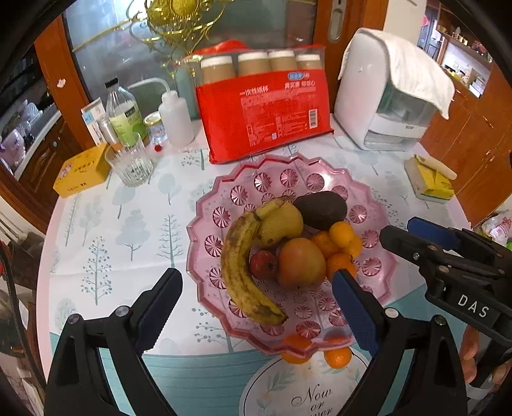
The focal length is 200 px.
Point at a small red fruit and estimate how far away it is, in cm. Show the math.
Position in the image: (264, 266)
Endpoints: (263, 280), (264, 250)
Apparent span = √((264 - 263)² + (280 - 250)²) = 30 px
Actual span ≈ 3.3 cm
Distance from the camera = focal length · actual span / apparent span = 200 · 3.3 / 30 = 22.0 cm
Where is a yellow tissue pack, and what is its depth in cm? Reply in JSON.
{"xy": [88, 169], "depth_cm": 31.8}
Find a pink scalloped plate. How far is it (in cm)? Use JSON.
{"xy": [317, 318], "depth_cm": 20.8}
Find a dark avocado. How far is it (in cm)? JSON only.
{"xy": [324, 208], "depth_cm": 25.4}
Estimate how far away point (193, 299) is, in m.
0.25
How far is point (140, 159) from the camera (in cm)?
32.2
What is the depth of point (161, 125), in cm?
37.6
